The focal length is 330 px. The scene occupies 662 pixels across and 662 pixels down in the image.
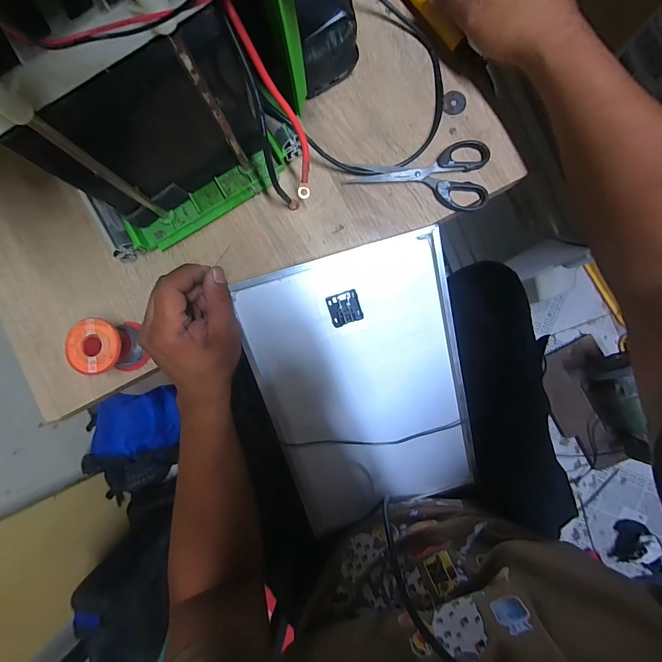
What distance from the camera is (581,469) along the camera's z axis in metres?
1.009

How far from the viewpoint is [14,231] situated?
1.248ft

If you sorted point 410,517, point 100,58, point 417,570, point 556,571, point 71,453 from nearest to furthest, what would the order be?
point 100,58 < point 556,571 < point 417,570 < point 410,517 < point 71,453

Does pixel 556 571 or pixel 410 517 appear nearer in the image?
pixel 556 571

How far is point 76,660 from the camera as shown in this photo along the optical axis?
2.249 ft

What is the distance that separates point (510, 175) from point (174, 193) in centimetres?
35.0

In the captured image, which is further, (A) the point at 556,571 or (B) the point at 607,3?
(B) the point at 607,3

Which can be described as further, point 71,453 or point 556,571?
point 71,453

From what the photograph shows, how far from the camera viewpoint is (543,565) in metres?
0.255

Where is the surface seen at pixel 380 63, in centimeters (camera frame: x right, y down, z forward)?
(5.4, -29.4, 36.5)

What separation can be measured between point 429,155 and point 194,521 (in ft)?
1.498

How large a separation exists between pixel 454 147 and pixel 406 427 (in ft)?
1.069

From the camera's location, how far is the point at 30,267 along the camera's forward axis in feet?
1.234

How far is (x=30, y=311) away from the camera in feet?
1.221

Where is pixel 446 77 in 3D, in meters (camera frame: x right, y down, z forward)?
(0.125, -0.274, 0.360)

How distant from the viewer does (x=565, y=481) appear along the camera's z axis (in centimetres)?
50.3

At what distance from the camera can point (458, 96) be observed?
35.6cm

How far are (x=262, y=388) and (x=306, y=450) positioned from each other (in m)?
0.102

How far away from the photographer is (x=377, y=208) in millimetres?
358

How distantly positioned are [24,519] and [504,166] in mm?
1137

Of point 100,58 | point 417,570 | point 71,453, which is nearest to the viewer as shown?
point 100,58

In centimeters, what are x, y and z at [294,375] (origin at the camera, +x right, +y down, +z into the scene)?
(-4.2, 5.2, 38.6)

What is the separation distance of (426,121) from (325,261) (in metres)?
0.187
